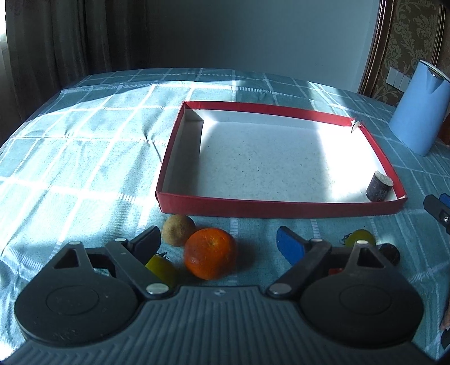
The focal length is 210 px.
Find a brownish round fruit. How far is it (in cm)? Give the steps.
Position in the image: (179, 227)
Edge pixels: (166, 242), (188, 216)
Size in the image = √((188 - 166)² + (242 - 216)²) = 34 px
Physical size ≈ 3.0 cm
Distance from the camera = focal length · physical size / size in the image = 210 · 3.0 / 34 = 18.5 cm
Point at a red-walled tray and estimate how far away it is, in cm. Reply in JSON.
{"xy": [247, 160], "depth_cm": 26.7}
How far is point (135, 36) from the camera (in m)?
0.941
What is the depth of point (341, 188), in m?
0.246
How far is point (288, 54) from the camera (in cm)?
91.3
